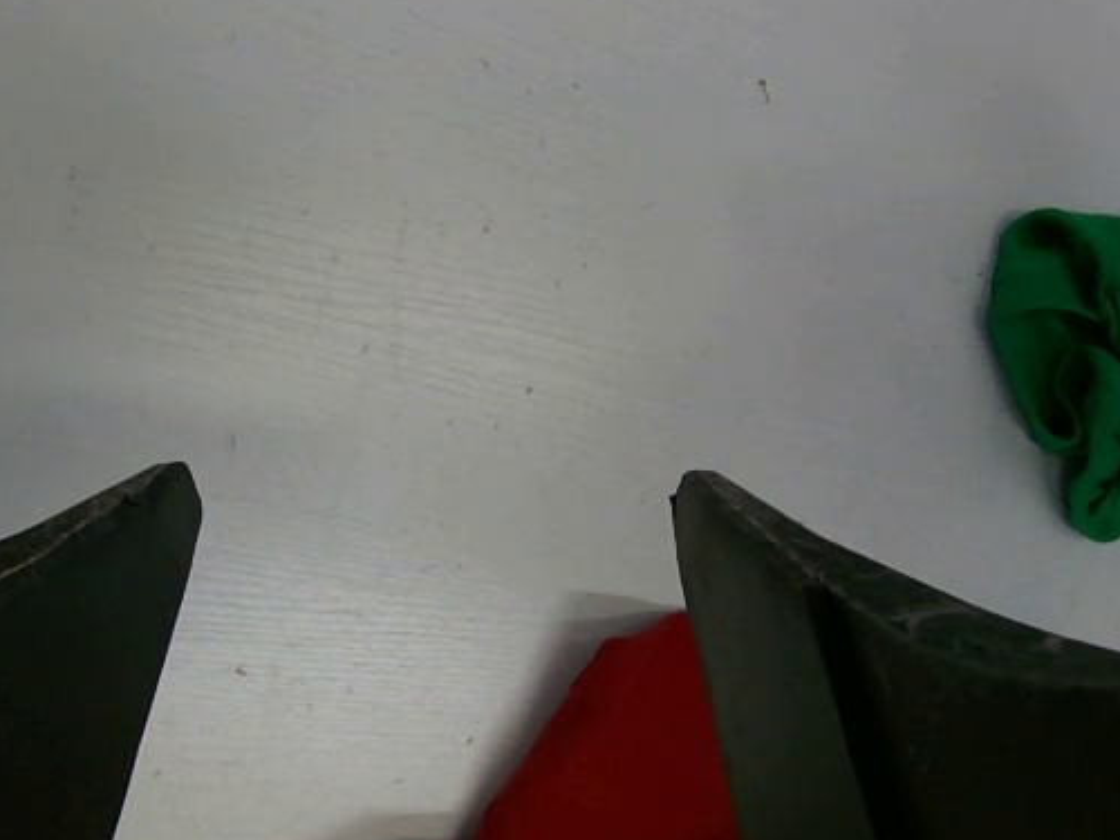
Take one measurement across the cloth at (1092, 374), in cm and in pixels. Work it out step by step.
Actual size ≈ 16.0 cm
Opposite edges: (1092, 216), (1092, 536)
Size in pixels = 536 − 216 = 320 px
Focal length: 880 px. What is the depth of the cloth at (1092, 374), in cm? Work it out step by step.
Distance from the camera = focal length × actual size ÷ size in pixels = 880 × 16.0 ÷ 320 = 44.0 cm
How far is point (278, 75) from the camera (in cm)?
29.8
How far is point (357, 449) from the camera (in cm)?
31.7
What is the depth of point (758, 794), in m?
0.109
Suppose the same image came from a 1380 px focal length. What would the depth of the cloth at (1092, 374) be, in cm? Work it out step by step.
Distance from the camera = focal length × actual size ÷ size in pixels = 1380 × 16.0 ÷ 320 = 69.0 cm
